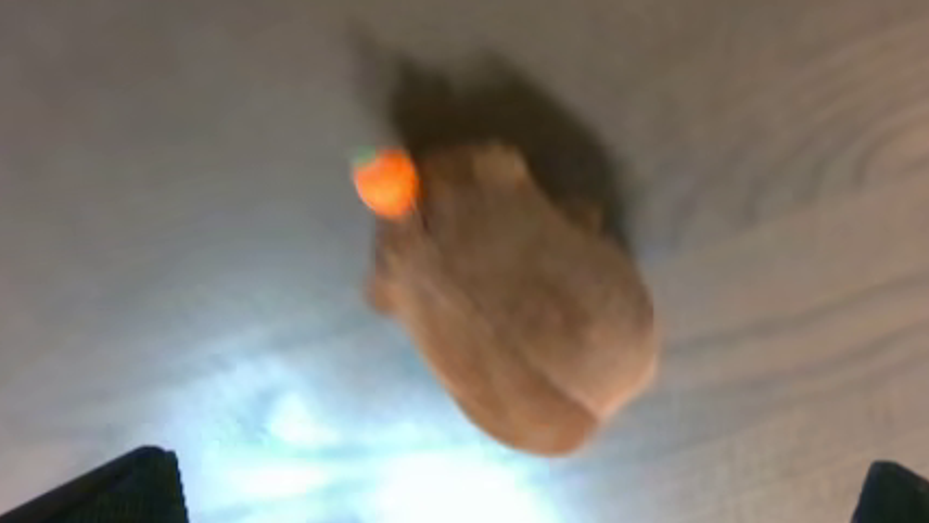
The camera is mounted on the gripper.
> How far away along the pointing direction is the brown plush toy from the gripper fingertips (m)?
~0.124 m
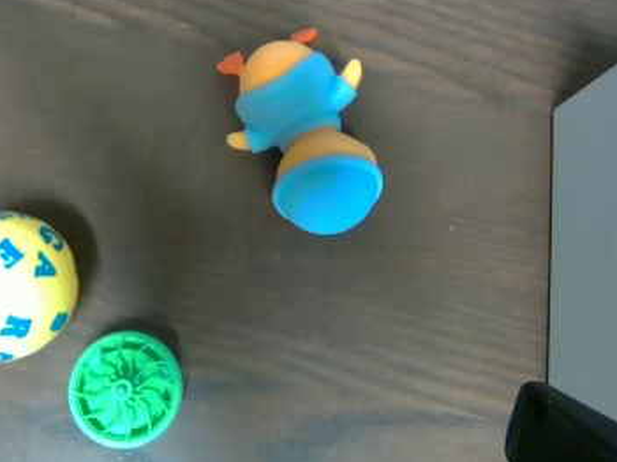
> How far away along the pointing direction is the green disc from the gripper fingertips (m)?
~0.126 m
